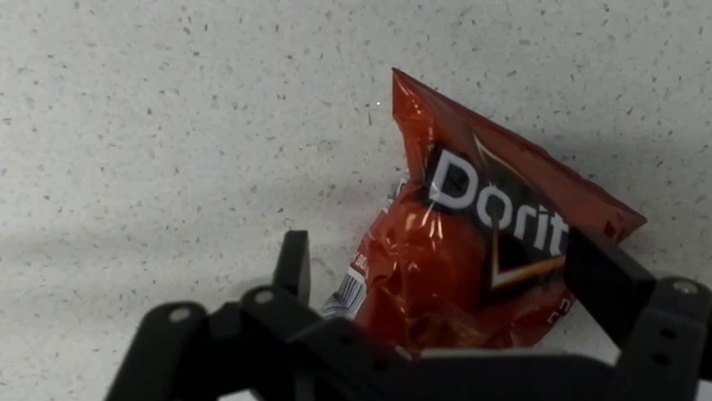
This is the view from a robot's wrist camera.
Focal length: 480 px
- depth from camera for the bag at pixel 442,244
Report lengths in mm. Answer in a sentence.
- Looking through the camera, the bag at pixel 442,244 is about 164 mm away.
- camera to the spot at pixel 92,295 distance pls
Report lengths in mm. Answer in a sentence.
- The spot at pixel 92,295 is at a depth of 245 mm.
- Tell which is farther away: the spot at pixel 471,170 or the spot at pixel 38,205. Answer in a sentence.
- Given the spot at pixel 471,170 and the spot at pixel 38,205, the farther one from the lens is the spot at pixel 38,205.
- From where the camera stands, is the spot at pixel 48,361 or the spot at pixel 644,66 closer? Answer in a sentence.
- Comparing the spot at pixel 48,361 and the spot at pixel 644,66, the smaller distance from the camera belongs to the spot at pixel 644,66.
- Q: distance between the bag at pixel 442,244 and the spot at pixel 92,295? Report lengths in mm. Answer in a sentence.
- The vector from the bag at pixel 442,244 to the spot at pixel 92,295 has a length of 186 mm.
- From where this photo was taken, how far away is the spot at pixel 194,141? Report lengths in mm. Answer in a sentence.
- Seen from the camera, the spot at pixel 194,141 lies at a depth of 220 mm.
